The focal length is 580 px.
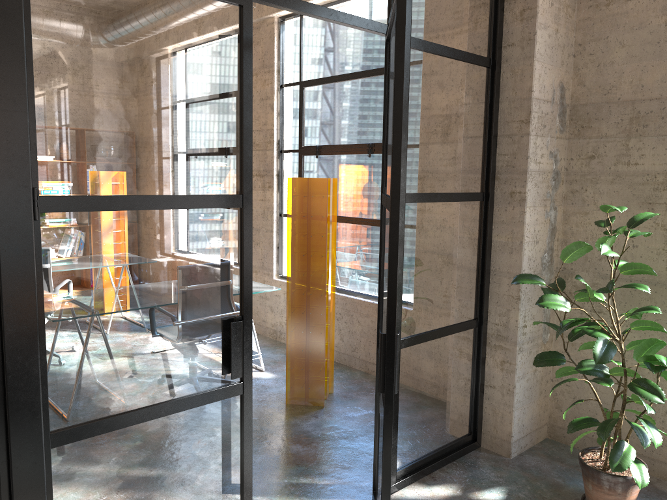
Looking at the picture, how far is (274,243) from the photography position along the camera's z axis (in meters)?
5.77

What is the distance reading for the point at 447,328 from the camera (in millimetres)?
3256

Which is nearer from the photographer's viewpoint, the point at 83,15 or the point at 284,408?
the point at 83,15

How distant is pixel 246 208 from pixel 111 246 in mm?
540

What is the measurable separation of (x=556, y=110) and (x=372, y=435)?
7.53ft

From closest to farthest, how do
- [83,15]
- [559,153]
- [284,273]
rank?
1. [83,15]
2. [559,153]
3. [284,273]

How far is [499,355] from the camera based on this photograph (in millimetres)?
3446

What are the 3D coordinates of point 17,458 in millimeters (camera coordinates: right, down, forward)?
(-962, 636, 1760)

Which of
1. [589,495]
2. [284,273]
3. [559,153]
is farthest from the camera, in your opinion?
[284,273]

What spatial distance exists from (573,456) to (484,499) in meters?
0.82

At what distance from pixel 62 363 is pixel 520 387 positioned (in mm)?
2571

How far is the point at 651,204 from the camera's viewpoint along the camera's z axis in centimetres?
318

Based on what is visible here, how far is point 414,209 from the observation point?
2.97 metres

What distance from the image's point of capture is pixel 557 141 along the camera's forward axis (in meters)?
3.42

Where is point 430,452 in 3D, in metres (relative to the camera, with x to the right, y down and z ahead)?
(0.55, 1.15, 3.29)

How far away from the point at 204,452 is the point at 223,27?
1.62m

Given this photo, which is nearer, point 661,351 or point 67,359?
point 67,359

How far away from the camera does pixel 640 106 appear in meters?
3.18

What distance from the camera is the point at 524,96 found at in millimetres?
3214

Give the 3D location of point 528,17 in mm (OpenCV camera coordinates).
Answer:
(1068, -1274, 3161)

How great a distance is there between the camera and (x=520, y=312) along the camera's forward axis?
10.9ft

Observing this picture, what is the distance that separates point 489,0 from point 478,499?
106 inches
